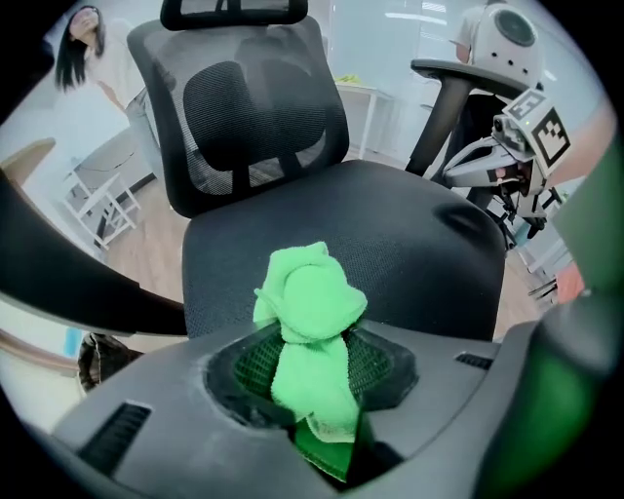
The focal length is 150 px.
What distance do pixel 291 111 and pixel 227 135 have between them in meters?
0.158

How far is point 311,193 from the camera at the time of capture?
0.257 meters

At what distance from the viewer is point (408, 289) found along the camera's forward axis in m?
0.131

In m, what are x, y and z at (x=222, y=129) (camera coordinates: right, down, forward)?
(-0.174, -0.233, 0.218)

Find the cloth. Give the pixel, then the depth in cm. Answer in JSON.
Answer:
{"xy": [310, 331], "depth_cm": 8.4}

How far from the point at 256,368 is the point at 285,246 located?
0.128 m

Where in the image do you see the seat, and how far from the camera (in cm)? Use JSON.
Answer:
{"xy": [390, 234], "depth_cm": 18.0}

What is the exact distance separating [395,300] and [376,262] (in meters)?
0.046

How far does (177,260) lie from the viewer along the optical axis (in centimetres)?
72.5

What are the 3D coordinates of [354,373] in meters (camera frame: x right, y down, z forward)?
(0.032, 0.093, 0.084)

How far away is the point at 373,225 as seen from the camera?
0.192 m

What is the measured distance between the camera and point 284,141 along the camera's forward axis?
1.031 ft

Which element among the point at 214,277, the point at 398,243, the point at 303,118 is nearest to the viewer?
the point at 214,277

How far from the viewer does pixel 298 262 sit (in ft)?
0.369

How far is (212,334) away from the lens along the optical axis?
0.066m

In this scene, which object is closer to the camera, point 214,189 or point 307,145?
point 214,189

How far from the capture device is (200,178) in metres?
0.242

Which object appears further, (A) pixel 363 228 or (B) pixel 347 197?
(B) pixel 347 197

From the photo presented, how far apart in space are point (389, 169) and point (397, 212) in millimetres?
179

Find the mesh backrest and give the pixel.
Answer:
(253,107)
